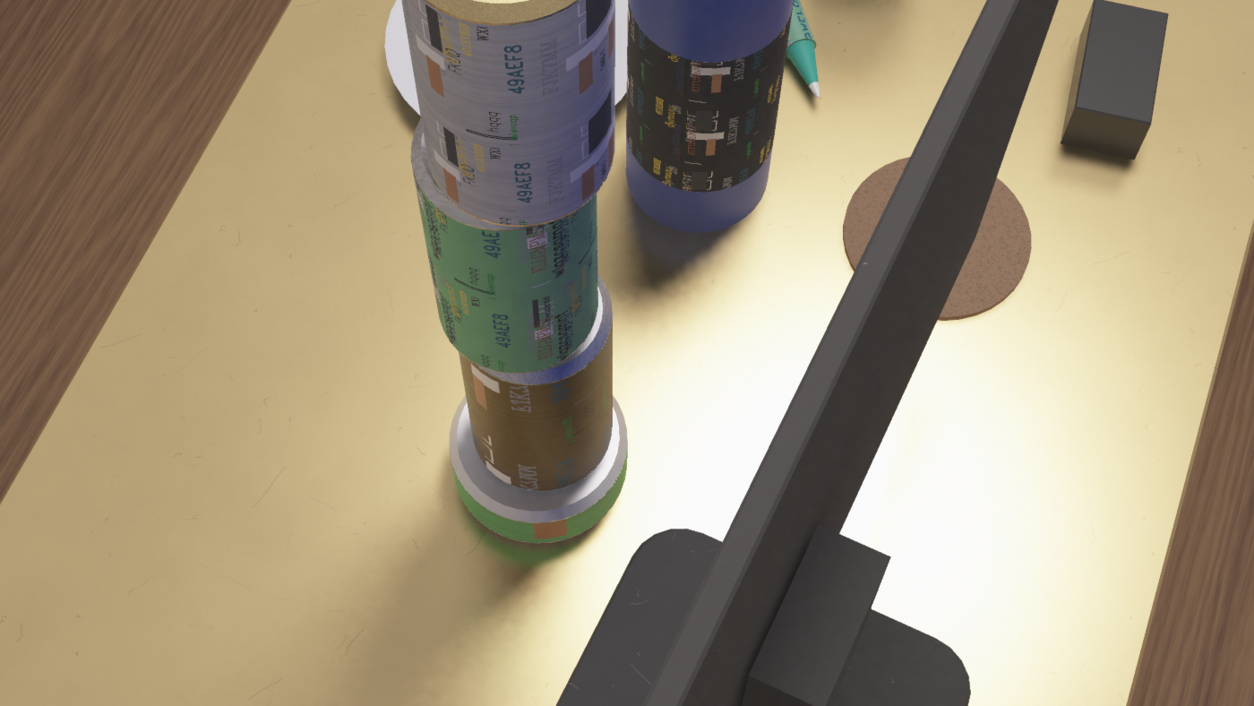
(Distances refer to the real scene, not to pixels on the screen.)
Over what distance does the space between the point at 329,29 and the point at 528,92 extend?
485 millimetres

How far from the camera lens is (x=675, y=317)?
0.931m

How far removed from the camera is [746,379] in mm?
915

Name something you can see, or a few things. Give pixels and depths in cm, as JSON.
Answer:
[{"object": "box", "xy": [1114, 79], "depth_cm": 95.7}]

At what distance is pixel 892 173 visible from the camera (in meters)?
0.966

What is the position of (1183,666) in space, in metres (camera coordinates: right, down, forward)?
(0.490, 0.276, 1.605)

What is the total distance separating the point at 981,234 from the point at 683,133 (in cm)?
18.0

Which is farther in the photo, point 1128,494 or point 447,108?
point 1128,494

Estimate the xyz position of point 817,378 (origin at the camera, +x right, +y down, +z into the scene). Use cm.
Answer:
(4.6, 0.6, 44.2)

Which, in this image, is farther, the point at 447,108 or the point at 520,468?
the point at 520,468

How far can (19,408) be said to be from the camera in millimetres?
1709

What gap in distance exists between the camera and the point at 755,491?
0.429 m

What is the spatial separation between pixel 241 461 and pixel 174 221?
0.475 feet

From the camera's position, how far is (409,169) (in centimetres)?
97.0

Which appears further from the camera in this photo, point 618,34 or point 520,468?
point 618,34

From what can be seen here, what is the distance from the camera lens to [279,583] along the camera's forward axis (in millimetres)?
865

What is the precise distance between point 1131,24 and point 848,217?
0.186m

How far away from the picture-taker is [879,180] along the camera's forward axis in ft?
3.164
